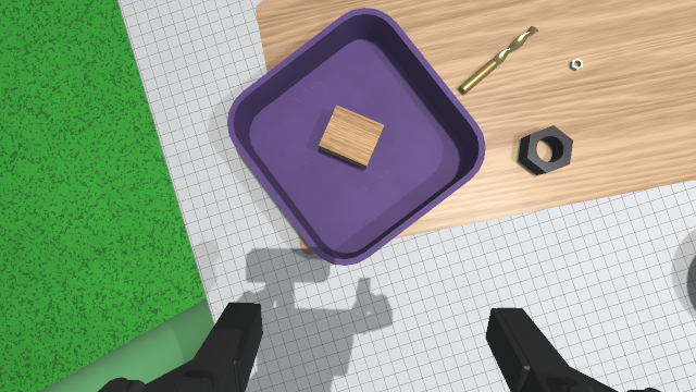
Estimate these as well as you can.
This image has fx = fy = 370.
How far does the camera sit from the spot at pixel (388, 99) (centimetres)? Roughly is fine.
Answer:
The depth is 36 cm.
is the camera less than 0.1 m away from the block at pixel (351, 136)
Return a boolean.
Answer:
False
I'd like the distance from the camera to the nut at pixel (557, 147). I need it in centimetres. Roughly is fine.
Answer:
It's 35 cm away.
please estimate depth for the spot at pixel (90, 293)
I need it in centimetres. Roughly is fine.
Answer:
Estimated at 129 cm.
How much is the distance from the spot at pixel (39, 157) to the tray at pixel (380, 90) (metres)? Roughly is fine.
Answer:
I'd say 1.49 m.
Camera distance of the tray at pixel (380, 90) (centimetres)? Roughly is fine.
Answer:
Roughly 36 cm.
